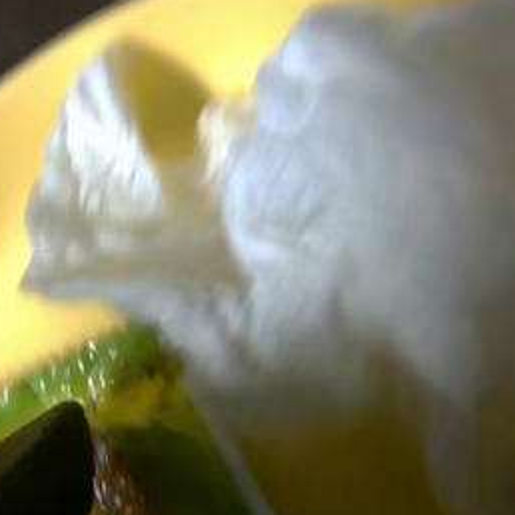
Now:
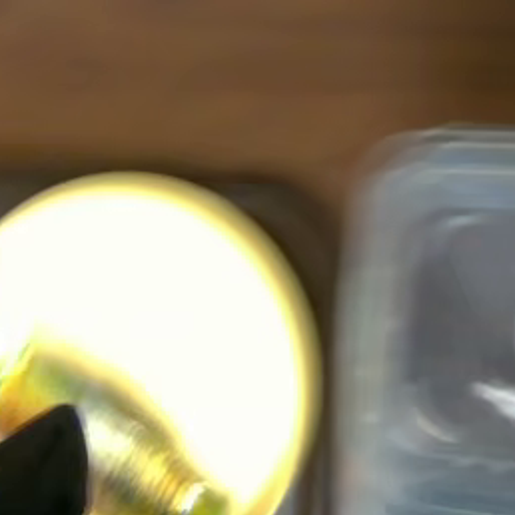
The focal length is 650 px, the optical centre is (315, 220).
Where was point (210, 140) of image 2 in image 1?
out of view
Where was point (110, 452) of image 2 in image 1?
out of view
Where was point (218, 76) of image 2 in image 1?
out of view
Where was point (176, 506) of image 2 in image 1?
out of view
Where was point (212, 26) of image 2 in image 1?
out of view
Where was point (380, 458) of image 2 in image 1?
out of view
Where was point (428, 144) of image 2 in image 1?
out of view
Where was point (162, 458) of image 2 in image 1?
out of view
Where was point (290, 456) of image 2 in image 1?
out of view
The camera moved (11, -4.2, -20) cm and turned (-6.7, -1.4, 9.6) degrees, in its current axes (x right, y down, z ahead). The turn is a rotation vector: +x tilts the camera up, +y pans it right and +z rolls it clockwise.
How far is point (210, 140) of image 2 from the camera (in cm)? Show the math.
Same point in image 1: out of view, so can't triangulate
Estimated depth ≈ 31.9 cm
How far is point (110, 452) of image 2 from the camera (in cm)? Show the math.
Same point in image 1: out of view, so can't triangulate
Estimated depth ≈ 28.9 cm
